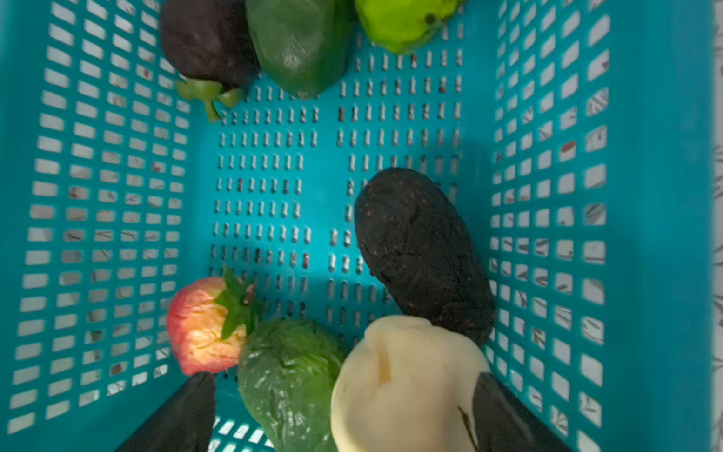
The image puts the red fruit @ (203, 323) at a depth of 17.0 cm.
The dark oval fruit @ (424, 251) lies at roughly 13.6 cm from the camera.
Of the pale yellow fruit @ (404, 391) and the wrinkled green fruit @ (288, 386), the shallower in depth is the pale yellow fruit.
From the camera, point (293, 188) is more distant than point (432, 211) by 6.5 cm.
